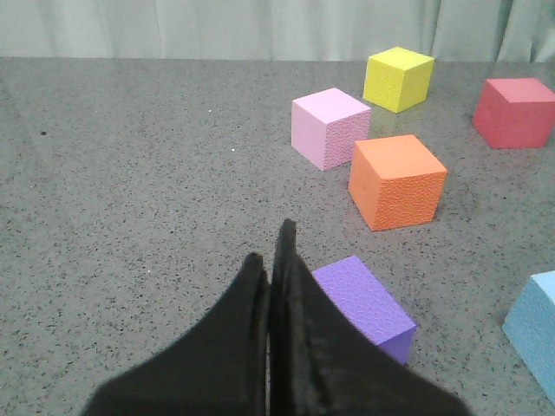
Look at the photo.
<question>The orange foam cube at (397, 178) is the target. Which way does the red foam cube at (515, 110) have to move in the image to reach it, right or left?</question>
<answer>left</answer>
<question>From the camera's view, to reach the top block at (397, 71), which way must the red foam cube at (515, 110) travel horizontally?</question>
<answer>left</answer>
<question>which direction does the red foam cube at (515, 110) need to be dragged to reach the purple cube at (357, 294), right or left?</question>
<answer>left</answer>
